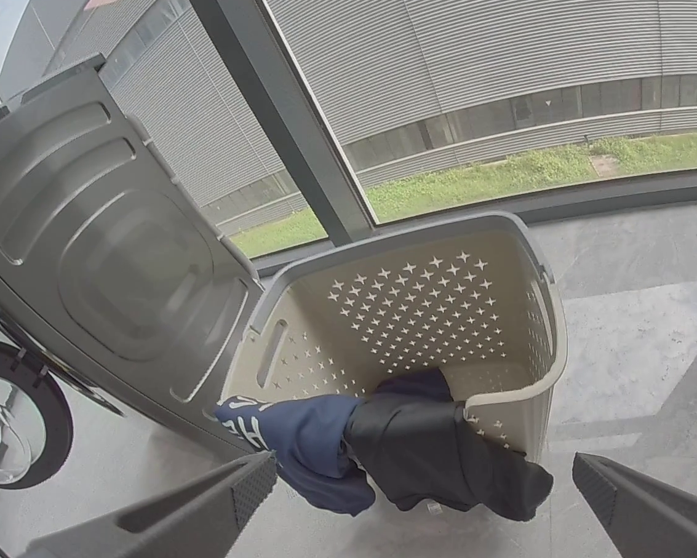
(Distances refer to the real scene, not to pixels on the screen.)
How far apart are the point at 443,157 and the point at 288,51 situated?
1.660ft

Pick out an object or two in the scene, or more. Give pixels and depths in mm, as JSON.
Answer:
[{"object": "black garment", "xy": [441, 457], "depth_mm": 261}]

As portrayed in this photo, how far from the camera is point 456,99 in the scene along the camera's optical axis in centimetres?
71.9

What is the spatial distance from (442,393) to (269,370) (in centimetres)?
31.6

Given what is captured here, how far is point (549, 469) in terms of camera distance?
39.1cm

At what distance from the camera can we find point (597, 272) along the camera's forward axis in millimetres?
592

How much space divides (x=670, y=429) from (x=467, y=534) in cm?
37.8

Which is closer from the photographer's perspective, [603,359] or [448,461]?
[448,461]

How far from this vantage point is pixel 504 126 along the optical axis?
0.726 meters

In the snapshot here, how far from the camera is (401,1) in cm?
59.1

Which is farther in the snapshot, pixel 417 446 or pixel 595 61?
pixel 595 61

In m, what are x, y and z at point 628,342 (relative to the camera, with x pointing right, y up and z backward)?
(0.522, -0.119, -0.450)

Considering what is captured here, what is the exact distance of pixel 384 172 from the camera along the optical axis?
933 mm

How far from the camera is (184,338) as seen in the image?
590 mm

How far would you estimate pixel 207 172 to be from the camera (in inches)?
42.26

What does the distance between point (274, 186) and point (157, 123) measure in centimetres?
47.9

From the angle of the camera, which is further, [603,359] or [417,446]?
[603,359]

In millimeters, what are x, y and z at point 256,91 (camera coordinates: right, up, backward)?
(-227, 431, -690)
